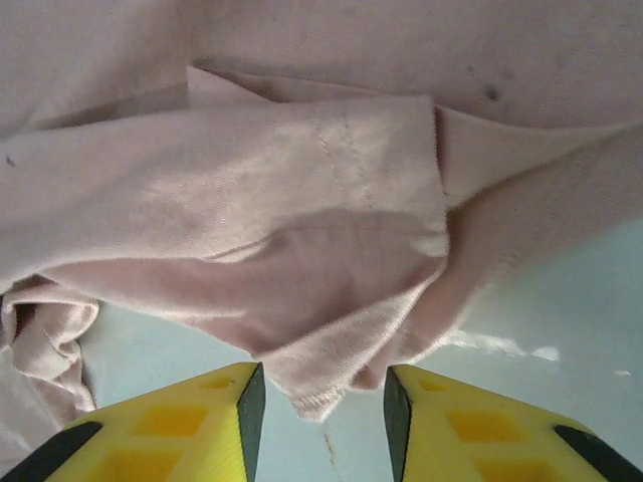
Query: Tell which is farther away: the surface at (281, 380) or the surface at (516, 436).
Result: the surface at (281, 380)
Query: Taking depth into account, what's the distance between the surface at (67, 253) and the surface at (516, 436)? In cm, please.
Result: approx. 14.2 cm
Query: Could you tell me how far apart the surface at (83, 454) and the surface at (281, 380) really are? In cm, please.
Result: approx. 8.6 cm
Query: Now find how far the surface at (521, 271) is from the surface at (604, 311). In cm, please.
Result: approx. 2.1 cm
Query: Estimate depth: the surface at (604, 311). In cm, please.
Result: approx. 9.9 cm
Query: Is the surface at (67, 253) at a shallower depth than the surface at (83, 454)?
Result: no
